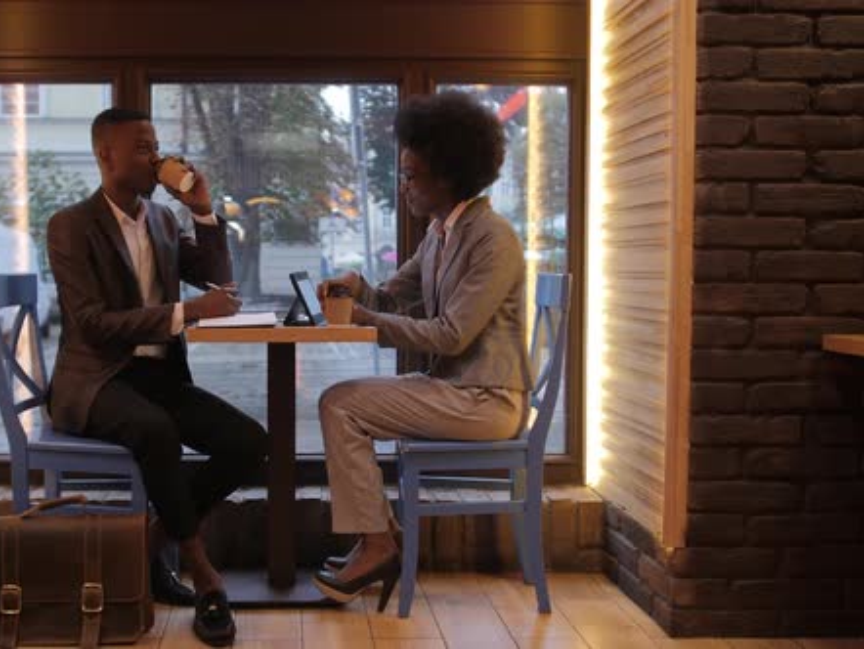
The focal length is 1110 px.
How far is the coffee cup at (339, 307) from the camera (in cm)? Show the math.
Endpoints: (337, 284), (337, 324)
Physical size ≈ 11.3 cm
Size in pixels = 324 - 284 = 40 px
Distance from the camera = focal length × physical size / size in pixels = 1110 × 11.3 / 40 = 313.6 cm
